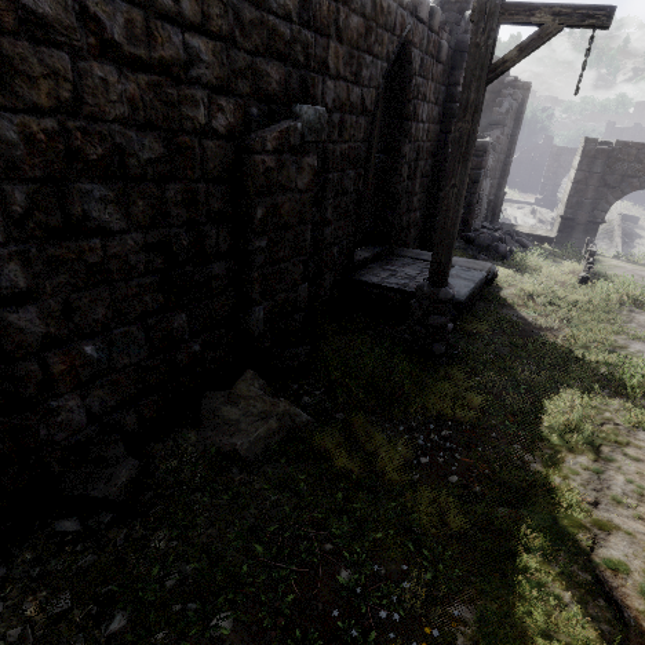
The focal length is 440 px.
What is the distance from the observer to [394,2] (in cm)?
768

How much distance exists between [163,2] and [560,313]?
30.4ft

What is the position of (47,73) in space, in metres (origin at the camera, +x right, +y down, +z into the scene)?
(-1.82, -1.63, 3.26)

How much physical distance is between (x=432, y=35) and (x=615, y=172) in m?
17.6

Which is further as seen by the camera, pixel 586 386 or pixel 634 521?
pixel 586 386

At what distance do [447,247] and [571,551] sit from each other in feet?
14.2

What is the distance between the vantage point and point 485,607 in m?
3.10

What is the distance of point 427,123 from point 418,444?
29.0 ft

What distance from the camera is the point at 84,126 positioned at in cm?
355

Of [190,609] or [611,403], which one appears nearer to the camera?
[190,609]

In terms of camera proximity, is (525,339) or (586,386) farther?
(525,339)

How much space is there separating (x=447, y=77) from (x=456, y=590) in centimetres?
1190

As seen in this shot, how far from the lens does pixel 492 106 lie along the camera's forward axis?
978 inches

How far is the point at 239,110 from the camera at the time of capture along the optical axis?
500cm

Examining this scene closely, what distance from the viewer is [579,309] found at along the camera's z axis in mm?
9892

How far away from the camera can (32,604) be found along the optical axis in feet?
10.3

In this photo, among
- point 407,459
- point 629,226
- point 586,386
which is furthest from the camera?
point 629,226

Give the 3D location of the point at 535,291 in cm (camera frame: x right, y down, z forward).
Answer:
(556, -77, 1122)

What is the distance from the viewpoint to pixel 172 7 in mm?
4024

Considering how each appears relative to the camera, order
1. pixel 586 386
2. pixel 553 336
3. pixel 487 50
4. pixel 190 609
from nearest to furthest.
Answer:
pixel 190 609
pixel 487 50
pixel 586 386
pixel 553 336

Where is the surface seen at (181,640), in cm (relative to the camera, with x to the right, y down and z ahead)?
(-97, 221, 293)

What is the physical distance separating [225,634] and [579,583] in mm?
2768

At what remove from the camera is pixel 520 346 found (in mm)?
7990
